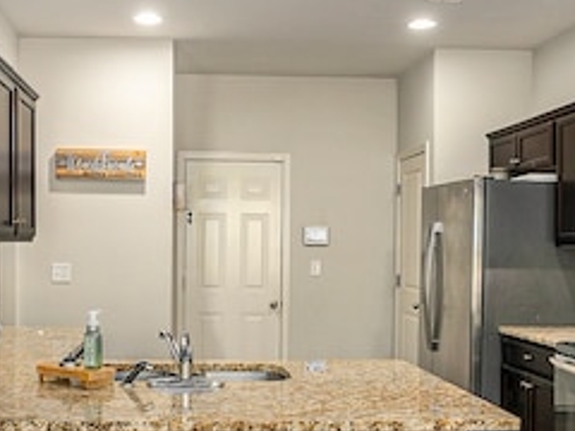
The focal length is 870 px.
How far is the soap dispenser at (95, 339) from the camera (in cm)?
270.1
